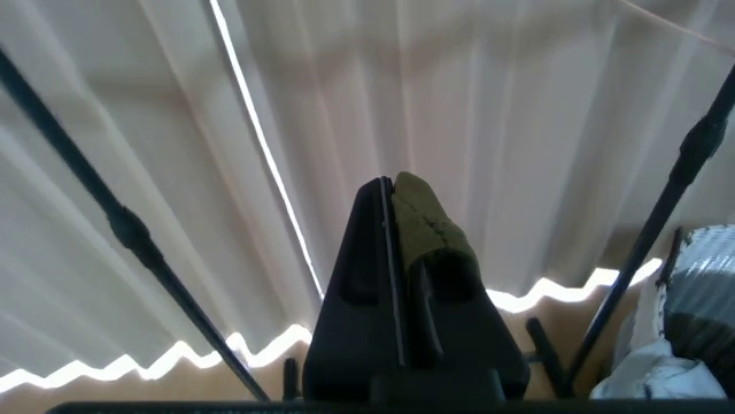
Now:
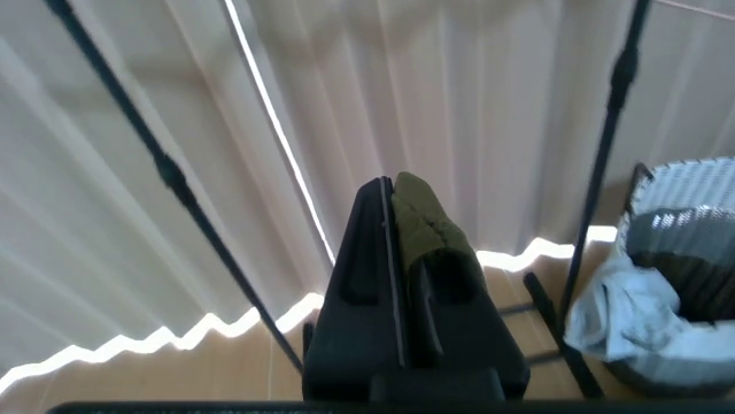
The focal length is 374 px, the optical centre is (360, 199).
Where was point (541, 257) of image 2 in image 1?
[546, 298]
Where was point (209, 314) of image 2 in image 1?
[180, 342]
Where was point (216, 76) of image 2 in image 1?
[198, 94]
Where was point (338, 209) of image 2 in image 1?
[332, 245]
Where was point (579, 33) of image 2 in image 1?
[625, 74]
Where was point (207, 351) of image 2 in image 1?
[176, 381]
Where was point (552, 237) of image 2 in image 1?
[561, 279]
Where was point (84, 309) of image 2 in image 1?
[34, 335]
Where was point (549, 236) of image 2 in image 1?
[557, 277]
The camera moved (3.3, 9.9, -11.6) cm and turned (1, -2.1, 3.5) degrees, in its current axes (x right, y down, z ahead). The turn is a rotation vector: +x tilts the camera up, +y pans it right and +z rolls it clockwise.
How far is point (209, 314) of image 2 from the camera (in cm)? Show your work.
Match in image 1: (180, 342)
Lens distortion: small
With the camera's turn undone = (180, 342) rotated by (-1, 2.1, -3.5) degrees = (205, 357)
Shift in y = 357 − 314 = 43 px
Pixels from centre = 357 − 199 = 158 px
Depth = (focal length × move down − pixels from centre × move ahead) / shift = (374 × 9.9 − 158 × (-11.6)) / 43 = (3702.6 − (-1832.8)) / 43 = 5535.4 / 43 = 128.7 cm
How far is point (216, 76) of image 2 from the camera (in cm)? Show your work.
Match in image 1: (198, 94)
Lens distortion: small
With the camera's turn undone = (198, 94) rotated by (-1, 2.1, -3.5) degrees = (209, 112)
Shift in y = 112 − 76 = 36 px
Pixels from centre = 112 − 199 = -87 px
Depth = (focal length × move down − pixels from centre × move ahead) / shift = (374 × 9.9 − (-87) × (-11.6)) / 36 = (3702.6 − 1009.2) / 36 = 2693.4 / 36 = 74.8 cm
